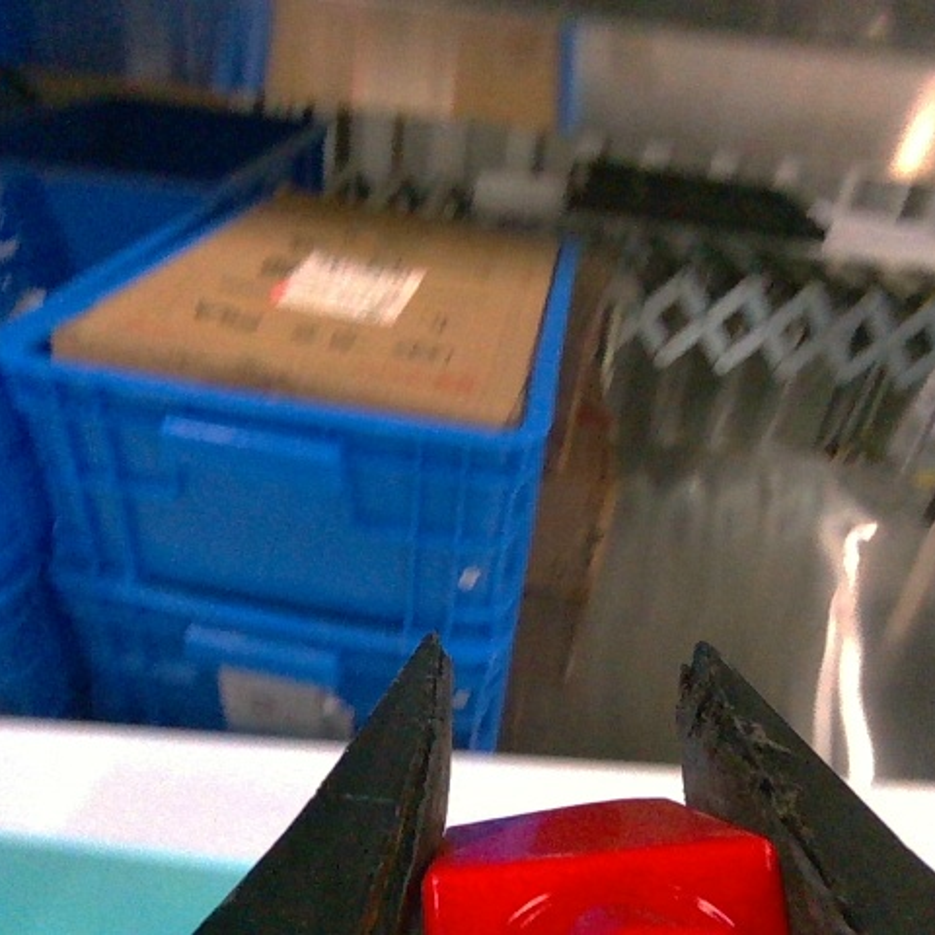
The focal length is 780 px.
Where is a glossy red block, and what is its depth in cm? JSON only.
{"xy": [598, 871], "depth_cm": 7.0}
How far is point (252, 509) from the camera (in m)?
0.473
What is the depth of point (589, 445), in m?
1.013
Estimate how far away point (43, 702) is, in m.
0.568
